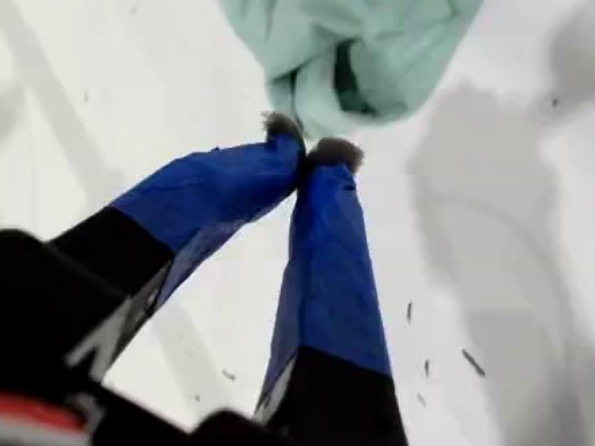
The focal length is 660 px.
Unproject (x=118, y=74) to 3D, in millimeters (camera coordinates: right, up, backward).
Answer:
(-134, 112, -496)

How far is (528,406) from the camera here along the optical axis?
0.325 metres

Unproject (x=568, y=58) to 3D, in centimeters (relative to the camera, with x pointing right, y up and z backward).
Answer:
(12.8, 7.8, -31.1)

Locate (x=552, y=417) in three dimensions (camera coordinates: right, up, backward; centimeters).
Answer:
(12.2, -9.3, -31.8)

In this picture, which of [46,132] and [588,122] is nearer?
[588,122]

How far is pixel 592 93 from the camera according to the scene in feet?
1.002

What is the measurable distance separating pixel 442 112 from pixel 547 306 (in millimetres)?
112

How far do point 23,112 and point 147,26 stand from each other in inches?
6.25

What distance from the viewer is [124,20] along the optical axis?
492 mm

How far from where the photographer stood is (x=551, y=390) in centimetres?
31.8

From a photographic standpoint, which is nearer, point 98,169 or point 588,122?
point 588,122

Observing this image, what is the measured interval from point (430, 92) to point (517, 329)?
0.427 feet

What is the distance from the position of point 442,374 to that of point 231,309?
147 mm

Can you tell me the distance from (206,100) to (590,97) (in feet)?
0.800

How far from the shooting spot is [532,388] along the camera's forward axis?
32.3cm

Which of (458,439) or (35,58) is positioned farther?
(35,58)

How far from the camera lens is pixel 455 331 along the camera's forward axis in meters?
0.345

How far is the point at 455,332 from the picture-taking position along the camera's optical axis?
13.57 inches

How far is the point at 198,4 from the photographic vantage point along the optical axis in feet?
1.476

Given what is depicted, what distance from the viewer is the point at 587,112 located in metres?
0.307

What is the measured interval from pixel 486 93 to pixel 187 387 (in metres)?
0.278
